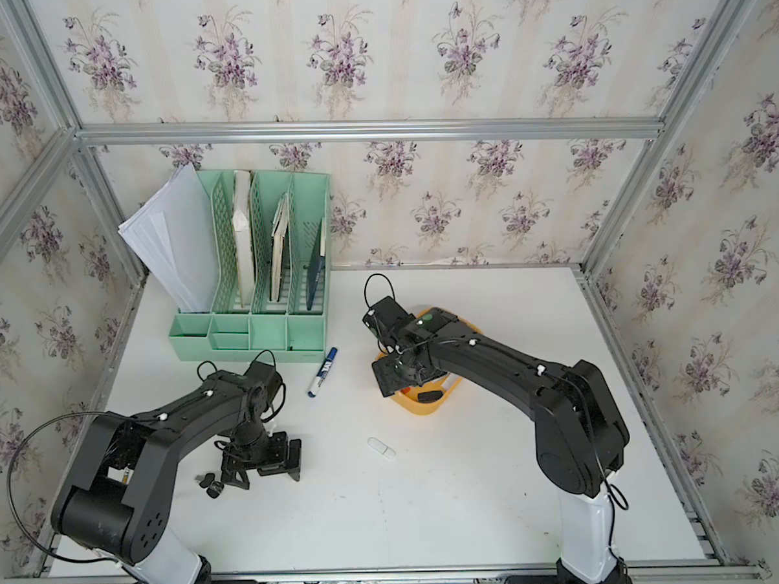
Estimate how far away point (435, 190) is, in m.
1.121
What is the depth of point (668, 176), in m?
0.997
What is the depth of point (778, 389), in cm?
75.4
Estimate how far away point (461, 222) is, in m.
1.186
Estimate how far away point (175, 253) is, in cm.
98.7
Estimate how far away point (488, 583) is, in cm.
78.2
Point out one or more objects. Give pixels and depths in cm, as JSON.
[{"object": "white slider usb drive", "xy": [345, 498], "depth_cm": 85.9}, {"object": "white flat usb drive", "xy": [433, 448], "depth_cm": 92.3}, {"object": "white green-band usb drive", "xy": [387, 434], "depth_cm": 93.0}, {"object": "white book in organizer", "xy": [243, 216], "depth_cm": 94.5}, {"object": "white paper stack", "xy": [175, 233], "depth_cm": 97.1}, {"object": "beige notebook in organizer", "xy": [281, 218], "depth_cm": 103.0}]
